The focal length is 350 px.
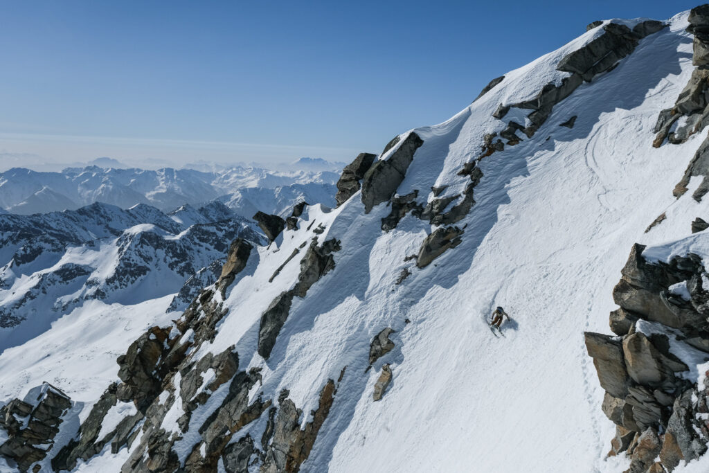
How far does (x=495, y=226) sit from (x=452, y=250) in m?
4.36

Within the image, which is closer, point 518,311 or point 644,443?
point 644,443

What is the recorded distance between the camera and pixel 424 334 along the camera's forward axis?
2666 centimetres

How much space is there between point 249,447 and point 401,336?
15.1 m

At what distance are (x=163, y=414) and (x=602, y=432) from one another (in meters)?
37.4

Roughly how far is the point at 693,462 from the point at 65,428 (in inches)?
2294

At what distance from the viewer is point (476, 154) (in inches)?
1490

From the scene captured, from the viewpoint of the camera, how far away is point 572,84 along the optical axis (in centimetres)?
3859

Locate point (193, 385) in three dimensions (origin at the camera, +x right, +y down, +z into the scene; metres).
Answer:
(-15.65, 14.47, 33.66)

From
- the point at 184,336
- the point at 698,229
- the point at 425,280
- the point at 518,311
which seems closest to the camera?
the point at 698,229

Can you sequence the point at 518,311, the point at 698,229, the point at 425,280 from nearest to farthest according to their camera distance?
the point at 698,229 → the point at 518,311 → the point at 425,280

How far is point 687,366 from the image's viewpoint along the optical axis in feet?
37.9

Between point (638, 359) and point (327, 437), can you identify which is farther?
point (327, 437)

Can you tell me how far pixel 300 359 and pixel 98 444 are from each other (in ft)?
94.0

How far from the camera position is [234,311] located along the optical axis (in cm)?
4009

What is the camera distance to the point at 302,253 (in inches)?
1564

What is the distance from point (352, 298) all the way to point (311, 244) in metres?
9.11

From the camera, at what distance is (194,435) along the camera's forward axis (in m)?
30.2

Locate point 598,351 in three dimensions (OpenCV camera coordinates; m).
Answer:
(9.58, 4.51, 13.59)

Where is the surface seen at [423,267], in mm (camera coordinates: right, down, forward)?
(6249, 2826, 31406)

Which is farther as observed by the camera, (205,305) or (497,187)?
(205,305)

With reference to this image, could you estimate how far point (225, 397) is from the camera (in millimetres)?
31266

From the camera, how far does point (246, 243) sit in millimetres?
48906
